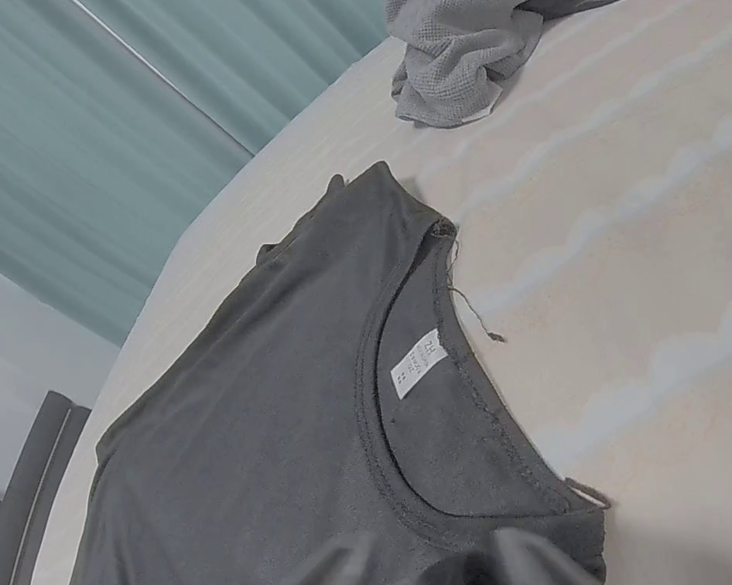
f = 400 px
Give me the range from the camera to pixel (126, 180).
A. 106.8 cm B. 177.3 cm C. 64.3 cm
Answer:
B.
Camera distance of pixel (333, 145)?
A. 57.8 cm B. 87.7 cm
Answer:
A.
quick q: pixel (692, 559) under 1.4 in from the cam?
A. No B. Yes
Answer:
A.
